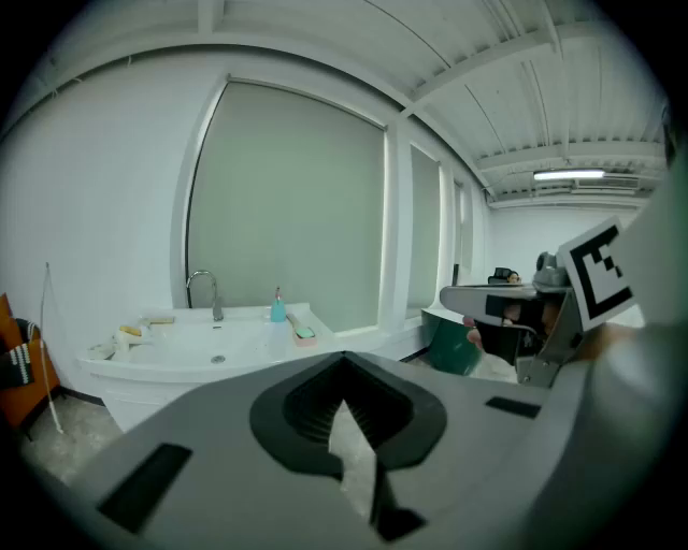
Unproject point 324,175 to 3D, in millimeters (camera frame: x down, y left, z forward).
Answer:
(-758, 154, 1128)

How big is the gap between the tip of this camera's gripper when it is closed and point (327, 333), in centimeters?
61.9

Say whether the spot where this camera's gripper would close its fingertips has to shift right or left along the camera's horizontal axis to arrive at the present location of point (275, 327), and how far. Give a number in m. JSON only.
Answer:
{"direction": "left", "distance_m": 0.345}

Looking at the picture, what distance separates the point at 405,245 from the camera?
140.2 cm

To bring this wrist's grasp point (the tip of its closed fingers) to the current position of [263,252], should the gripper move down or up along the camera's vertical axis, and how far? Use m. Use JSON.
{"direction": "up", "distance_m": 0.195}

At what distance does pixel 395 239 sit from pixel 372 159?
789 mm

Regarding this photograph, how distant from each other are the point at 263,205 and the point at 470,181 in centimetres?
309.3

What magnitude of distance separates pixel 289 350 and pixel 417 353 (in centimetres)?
168.1

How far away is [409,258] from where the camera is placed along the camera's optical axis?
1.440 m

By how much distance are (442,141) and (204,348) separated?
123.00 inches

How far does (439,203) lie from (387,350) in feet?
6.192

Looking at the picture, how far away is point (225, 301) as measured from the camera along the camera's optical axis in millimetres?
919

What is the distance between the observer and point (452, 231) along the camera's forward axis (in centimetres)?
180.5

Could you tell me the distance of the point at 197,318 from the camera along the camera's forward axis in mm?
648

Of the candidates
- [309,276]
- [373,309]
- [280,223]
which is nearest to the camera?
[280,223]

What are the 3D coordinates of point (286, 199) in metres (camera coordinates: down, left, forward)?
(-0.519, 0.398, 1.027)

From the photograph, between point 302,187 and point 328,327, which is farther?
point 328,327

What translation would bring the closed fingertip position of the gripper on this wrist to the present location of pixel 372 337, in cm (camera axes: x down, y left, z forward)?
(50.9, -24.1, 125.1)

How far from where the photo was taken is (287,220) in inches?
41.50

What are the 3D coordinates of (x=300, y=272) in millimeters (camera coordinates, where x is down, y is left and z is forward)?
(-13, 316, 1145)

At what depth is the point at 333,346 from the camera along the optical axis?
1.933ft

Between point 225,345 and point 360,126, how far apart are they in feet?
6.524

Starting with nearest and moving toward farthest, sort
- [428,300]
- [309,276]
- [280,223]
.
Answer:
[280,223]
[309,276]
[428,300]

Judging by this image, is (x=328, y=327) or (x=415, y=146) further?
(x=415, y=146)

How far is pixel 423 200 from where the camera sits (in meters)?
1.661

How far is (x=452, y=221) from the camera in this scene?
5.885ft

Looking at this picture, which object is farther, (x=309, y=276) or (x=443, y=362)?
(x=443, y=362)
